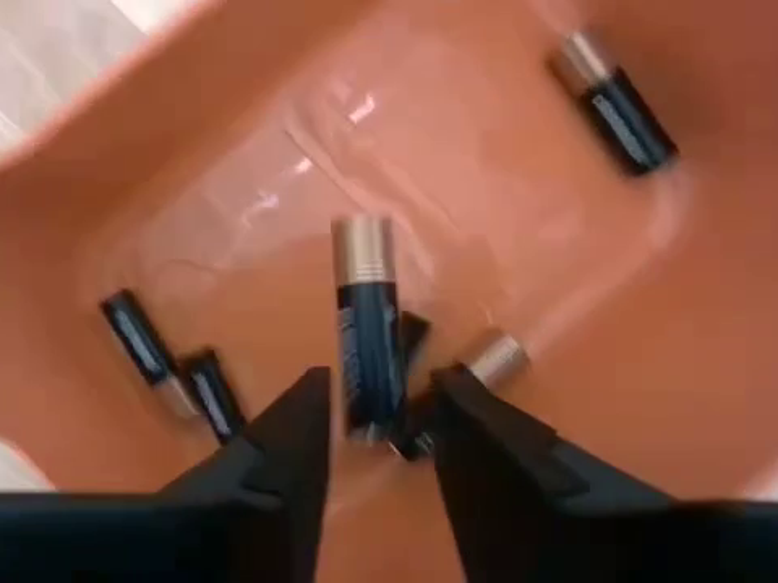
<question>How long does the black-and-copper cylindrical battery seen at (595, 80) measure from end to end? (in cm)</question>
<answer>5</answer>
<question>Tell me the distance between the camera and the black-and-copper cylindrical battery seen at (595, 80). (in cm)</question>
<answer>15</answer>
